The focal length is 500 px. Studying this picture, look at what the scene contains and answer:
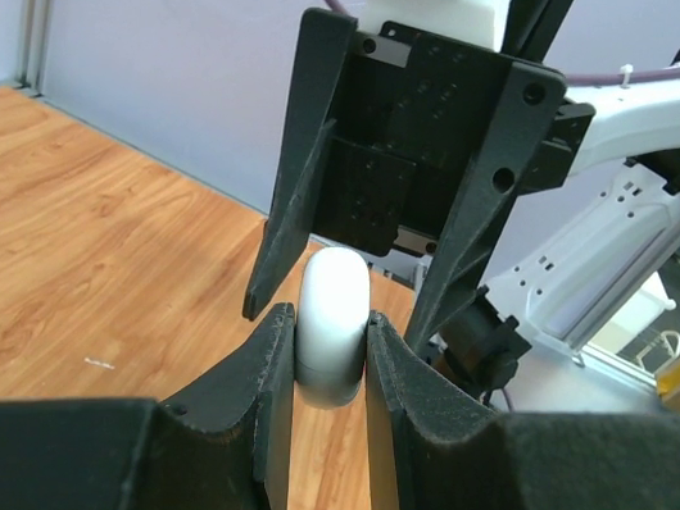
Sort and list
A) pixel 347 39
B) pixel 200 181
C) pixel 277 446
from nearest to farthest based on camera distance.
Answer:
pixel 277 446 → pixel 347 39 → pixel 200 181

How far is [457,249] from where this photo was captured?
0.589ft

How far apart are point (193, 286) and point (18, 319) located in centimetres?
18.2

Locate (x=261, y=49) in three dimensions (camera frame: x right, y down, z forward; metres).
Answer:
(-0.119, -0.310, 0.751)

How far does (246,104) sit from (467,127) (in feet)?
2.132

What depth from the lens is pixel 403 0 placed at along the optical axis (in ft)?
0.669

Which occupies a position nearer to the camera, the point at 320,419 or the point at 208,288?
the point at 320,419

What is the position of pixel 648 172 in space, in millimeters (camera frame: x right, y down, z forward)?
(287, -77, 467)

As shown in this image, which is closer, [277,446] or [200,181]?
[277,446]

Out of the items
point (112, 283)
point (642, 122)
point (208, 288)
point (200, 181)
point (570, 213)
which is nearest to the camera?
point (642, 122)

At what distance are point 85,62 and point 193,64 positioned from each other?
191 millimetres

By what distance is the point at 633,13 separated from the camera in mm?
644

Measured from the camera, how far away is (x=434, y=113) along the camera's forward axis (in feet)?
0.678

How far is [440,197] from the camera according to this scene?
0.742 feet

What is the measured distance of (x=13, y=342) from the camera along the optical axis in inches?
16.59

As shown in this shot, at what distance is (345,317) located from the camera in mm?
131

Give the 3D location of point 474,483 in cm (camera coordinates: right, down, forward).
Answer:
(1.2, 2.0, 4.4)

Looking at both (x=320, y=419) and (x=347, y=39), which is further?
(x=320, y=419)

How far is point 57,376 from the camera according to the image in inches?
16.35

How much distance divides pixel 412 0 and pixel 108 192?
1.830ft

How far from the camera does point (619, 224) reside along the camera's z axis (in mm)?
473

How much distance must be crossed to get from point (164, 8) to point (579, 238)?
665mm

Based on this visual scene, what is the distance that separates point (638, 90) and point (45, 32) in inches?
33.38
